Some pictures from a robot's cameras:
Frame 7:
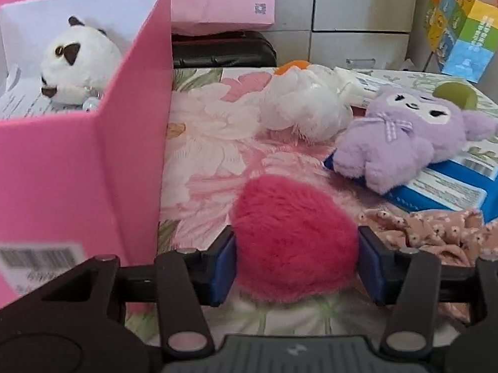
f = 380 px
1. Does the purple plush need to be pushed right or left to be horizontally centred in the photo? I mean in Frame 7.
left
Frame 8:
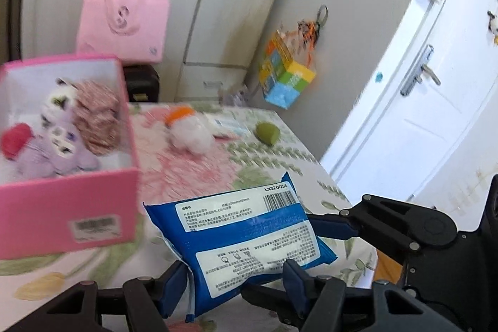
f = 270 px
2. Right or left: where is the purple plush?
left
